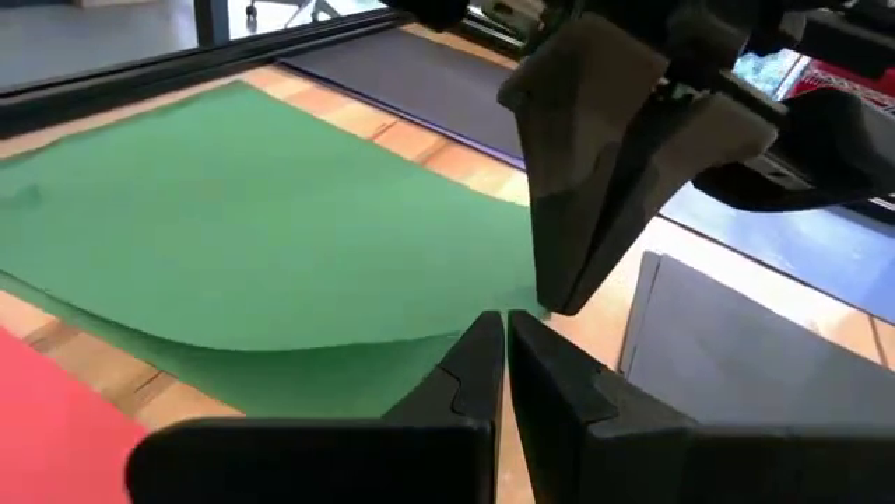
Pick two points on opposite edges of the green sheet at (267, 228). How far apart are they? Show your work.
Actual span ≈ 26.1 cm
Endpoints: (39, 288), (447, 181)
Span in the image = √((447 - 39)² + (288 - 181)²) = 422 px
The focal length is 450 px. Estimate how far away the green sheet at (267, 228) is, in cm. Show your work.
Depth = focal length · actual span / span in the image = 450 · 26.1 / 422 = 27.8 cm
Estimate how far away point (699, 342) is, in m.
0.315
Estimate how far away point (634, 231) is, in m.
0.144
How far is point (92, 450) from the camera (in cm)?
17.1
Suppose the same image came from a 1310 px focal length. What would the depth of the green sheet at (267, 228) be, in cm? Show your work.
Depth = focal length · actual span / span in the image = 1310 · 26.1 / 422 = 81.0 cm
